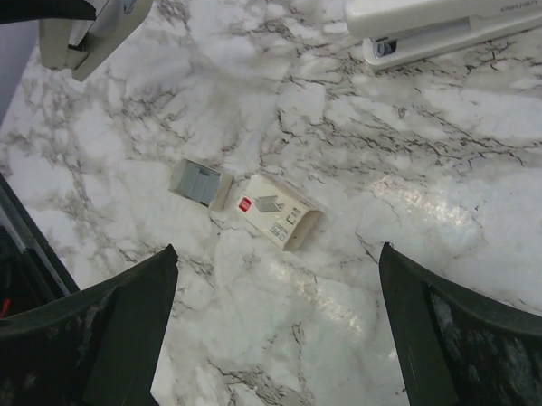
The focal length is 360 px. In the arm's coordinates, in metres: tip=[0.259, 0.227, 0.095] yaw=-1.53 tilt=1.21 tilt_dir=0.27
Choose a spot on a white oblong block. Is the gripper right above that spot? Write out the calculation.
White oblong block: at (443, 21)
Spot straight below the gripper: (350, 275)
Offset right in the picture ≈ 0.074 m
Offset up in the picture ≈ 0.121 m
Picture right, in the arm's axes = (cos(yaw), sin(yaw)) = (cos(-1.53), sin(-1.53)) = (0.041, -0.999)
Picture up, in the arm's axes = (-sin(yaw), cos(yaw)) = (0.999, 0.041)
Move = offset right × picture right + offset up × picture up = 0.074 × (0.041, -0.999) + 0.121 × (0.999, 0.041) = (0.124, -0.069) m
Target = tip + move = (0.259, 0.227) + (0.124, -0.069) = (0.383, 0.158) m
Length of the move = √(0.124² + (-0.069)²) = 0.142 m
Lined up (within 0.02 m)? 0.142 ≥ 0.02, so no
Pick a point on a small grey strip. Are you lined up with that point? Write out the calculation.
Small grey strip: at (201, 182)
Spot straight below the gripper: (350, 275)
Offset right in the picture ≈ -0.114 m
Offset up in the picture ≈ 0.079 m
Picture right, in the arm's axes = (cos(yaw), sin(yaw)) = (cos(-1.53), sin(-1.53)) = (0.041, -0.999)
Picture up, in the arm's axes = (-sin(yaw), cos(yaw)) = (0.999, 0.041)
Move = offset right × picture right + offset up × picture up = -0.114 × (0.041, -0.999) + 0.079 × (0.999, 0.041) = (0.074, 0.117) m
Target = tip + move = (0.259, 0.227) + (0.074, 0.117) = (0.333, 0.344) m
Length of the move = √(0.074² + 0.117²) = 0.138 m
Lined up (within 0.02 m)? 0.138 ≥ 0.02, so no
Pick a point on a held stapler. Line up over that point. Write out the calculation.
Held stapler: at (86, 35)
Spot straight below the gripper: (350, 275)
Offset right in the picture ≈ -0.173 m
Offset up in the picture ≈ 0.191 m
Picture right, in the arm's axes = (cos(yaw), sin(yaw)) = (cos(-1.53), sin(-1.53)) = (0.041, -0.999)
Picture up, in the arm's axes = (-sin(yaw), cos(yaw)) = (0.999, 0.041)
Move = offset right × picture right + offset up × picture up = -0.173 × (0.041, -0.999) + 0.191 × (0.999, 0.041) = (0.184, 0.181) m
Target = tip + move = (0.259, 0.227) + (0.184, 0.181) = (0.443, 0.408) m
Length of the move = √(0.184² + 0.181²) = 0.258 m
Already lined up (within 0.02 m)? 0.258 ≥ 0.02, so no
